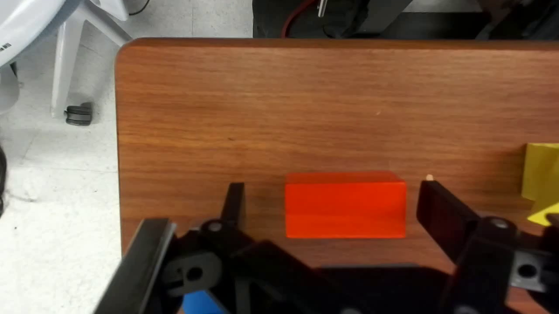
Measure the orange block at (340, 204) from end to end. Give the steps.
Real size ≈ 5.8 cm
Endpoints: (284, 204), (406, 204)
Size in pixels = 406 − 284 = 122 px
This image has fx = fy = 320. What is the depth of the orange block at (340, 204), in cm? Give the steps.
Distance = focal length × real size ÷ size in pixels = 320 × 5.8 ÷ 122 = 15.2 cm
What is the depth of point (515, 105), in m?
0.174
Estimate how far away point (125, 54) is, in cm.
18.5
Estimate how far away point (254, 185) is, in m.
0.189
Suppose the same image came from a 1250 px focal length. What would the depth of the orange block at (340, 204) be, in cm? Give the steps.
Distance = focal length × real size ÷ size in pixels = 1250 × 5.8 ÷ 122 = 59.4 cm
